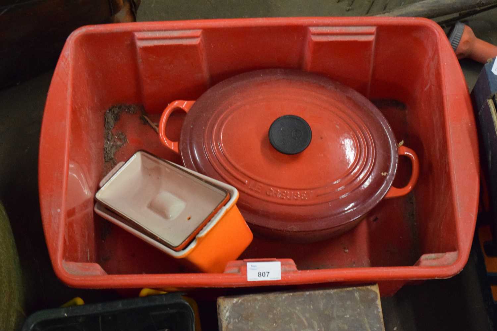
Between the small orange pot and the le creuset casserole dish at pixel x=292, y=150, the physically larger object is the le creuset casserole dish.
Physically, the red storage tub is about 0.691 meters in length.
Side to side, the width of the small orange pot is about 0.125 meters.
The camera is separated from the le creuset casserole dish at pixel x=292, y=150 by 0.984 meters.
